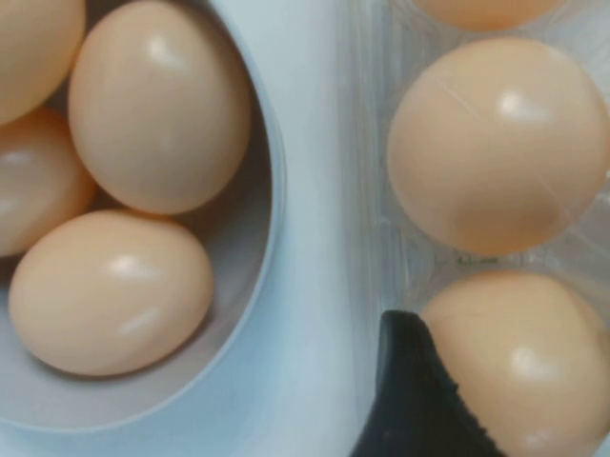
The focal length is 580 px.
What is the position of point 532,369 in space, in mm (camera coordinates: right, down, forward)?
(45, 27, 117)

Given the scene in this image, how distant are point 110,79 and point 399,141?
6.8 cm

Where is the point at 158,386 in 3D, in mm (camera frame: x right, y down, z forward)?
(-38, 39, 147)

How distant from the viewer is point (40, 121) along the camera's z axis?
156 millimetres

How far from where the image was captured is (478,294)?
132 millimetres

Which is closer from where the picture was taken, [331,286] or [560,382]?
[560,382]

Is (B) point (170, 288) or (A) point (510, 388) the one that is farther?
(B) point (170, 288)

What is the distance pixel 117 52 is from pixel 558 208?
0.103 meters

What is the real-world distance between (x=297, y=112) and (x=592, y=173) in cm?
8.8

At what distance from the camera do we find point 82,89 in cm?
13.9

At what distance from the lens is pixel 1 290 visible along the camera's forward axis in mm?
182

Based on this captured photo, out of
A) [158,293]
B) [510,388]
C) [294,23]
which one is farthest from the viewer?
[294,23]

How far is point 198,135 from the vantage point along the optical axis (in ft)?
0.455

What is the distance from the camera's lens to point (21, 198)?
0.154 metres

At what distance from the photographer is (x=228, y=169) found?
0.492 feet

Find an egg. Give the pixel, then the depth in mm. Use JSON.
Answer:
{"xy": [519, 367], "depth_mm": 118}

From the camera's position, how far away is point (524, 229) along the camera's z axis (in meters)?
0.125

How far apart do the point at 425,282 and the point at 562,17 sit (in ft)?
0.267
